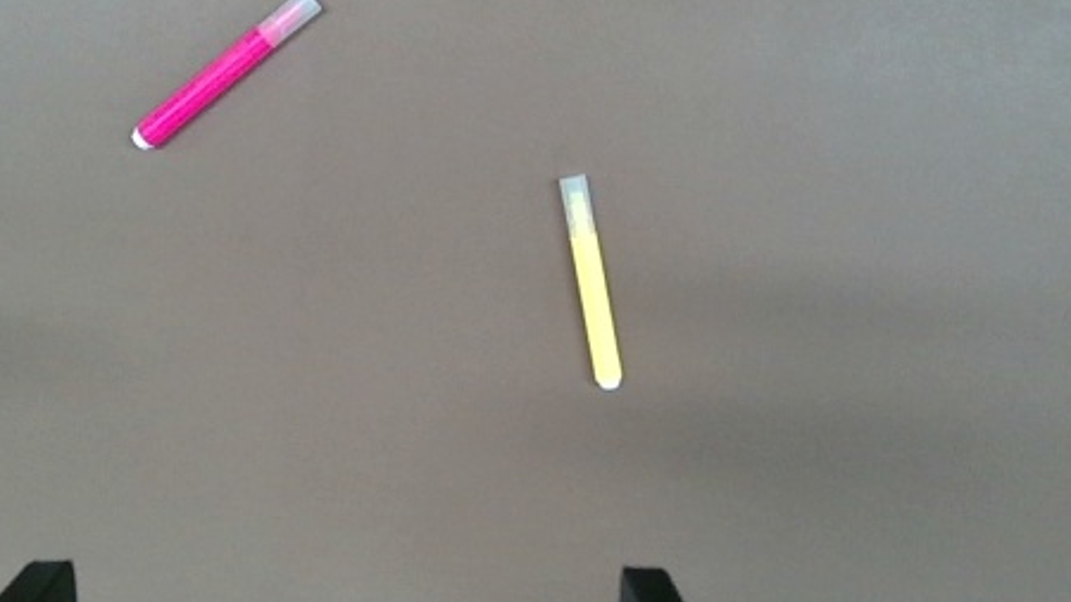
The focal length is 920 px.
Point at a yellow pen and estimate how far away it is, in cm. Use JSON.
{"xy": [593, 281], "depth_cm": 55.2}
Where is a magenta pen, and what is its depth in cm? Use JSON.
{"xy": [227, 72], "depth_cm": 52.6}
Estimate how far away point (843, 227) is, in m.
0.549
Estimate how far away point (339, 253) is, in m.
0.557
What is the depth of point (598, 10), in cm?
52.5
